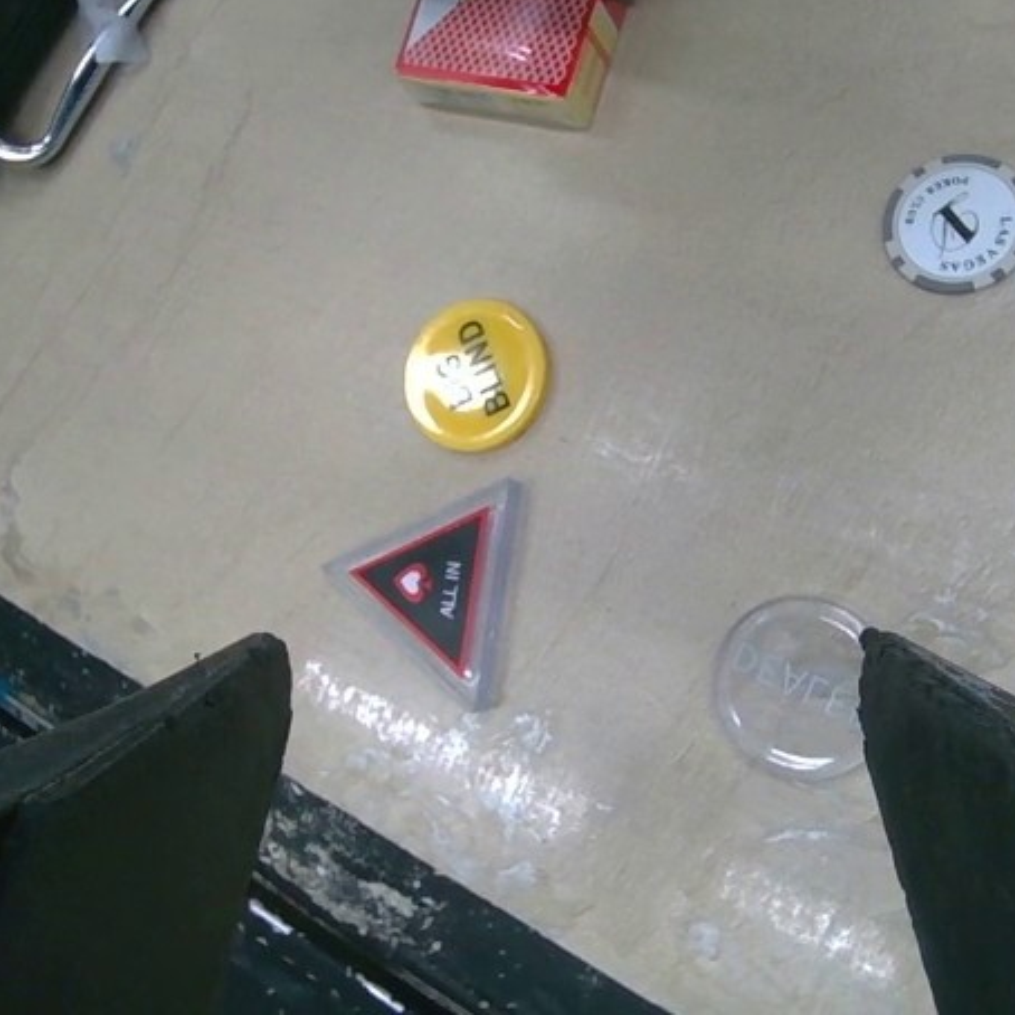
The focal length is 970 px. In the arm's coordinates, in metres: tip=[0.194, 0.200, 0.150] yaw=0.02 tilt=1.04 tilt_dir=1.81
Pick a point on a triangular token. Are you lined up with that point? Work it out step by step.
Triangular token: pixel (428, 577)
Going straight down, the gripper lands at: (748, 669)
Offset right in the picture: about -0.098 m
Offset up in the picture: about 0.029 m
Picture right, in the arm's axes = (cos(yaw), sin(yaw)) = (cos(0.02), sin(0.02)) = (1.000, 0.020)
Picture up, in the arm's axes = (-sin(yaw), cos(yaw)) = (-0.020, 1.000)
Move = offset right * picture right + offset up * picture up = -0.098 * (1.000, 0.020) + 0.029 * (-0.020, 1.000) = (-0.099, 0.027) m
Target = tip + move = (0.194, 0.200) + (-0.099, 0.027) = (0.095, 0.227) m
Length of the move = sqrt((-0.099)^2 + 0.027^2) = 0.103 m
Lined up (within 0.02 m)? 0.103 >= 0.02, so no
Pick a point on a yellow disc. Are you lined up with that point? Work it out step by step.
Yellow disc: pixel (481, 361)
Going straight down, the gripper lands at: (748, 669)
Offset right in the picture: about -0.080 m
Offset up in the picture: about 0.098 m
Picture right, in the arm's axes = (cos(yaw), sin(yaw)) = (cos(0.02), sin(0.02)) = (1.000, 0.020)
Picture up, in the arm's axes = (-sin(yaw), cos(yaw)) = (-0.020, 1.000)
Move = offset right * picture right + offset up * picture up = -0.080 * (1.000, 0.020) + 0.098 * (-0.020, 1.000) = (-0.082, 0.096) m
Target = tip + move = (0.194, 0.200) + (-0.082, 0.096) = (0.112, 0.296) m
Length of the move = sqrt((-0.082)^2 + 0.096^2) = 0.126 m
Lined up (within 0.02 m)? 0.126 >= 0.02, so no
